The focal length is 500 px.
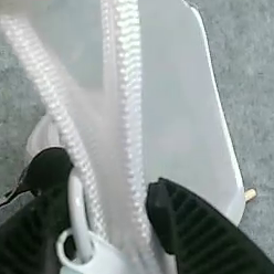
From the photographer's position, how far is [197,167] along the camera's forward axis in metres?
0.304

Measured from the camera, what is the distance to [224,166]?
310 millimetres

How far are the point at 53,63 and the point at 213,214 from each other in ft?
0.186

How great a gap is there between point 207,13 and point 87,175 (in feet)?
0.707

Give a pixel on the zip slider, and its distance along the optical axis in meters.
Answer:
(121, 272), 0.127 meters

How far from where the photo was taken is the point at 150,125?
298 mm

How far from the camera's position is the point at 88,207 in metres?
0.131

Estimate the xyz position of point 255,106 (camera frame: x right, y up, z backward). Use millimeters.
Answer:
(78, 20, -323)

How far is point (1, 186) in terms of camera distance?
0.887 feet

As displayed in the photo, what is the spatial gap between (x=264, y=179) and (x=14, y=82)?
0.166m

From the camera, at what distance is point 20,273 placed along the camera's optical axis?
0.101 m

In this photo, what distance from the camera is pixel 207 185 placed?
304 mm

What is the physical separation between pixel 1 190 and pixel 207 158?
0.401 ft

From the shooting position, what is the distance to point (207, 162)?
0.307 metres

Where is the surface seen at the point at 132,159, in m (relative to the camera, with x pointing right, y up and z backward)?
(-0.001, -0.006, -0.125)

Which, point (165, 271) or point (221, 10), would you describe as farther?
point (221, 10)

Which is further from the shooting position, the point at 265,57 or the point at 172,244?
the point at 265,57
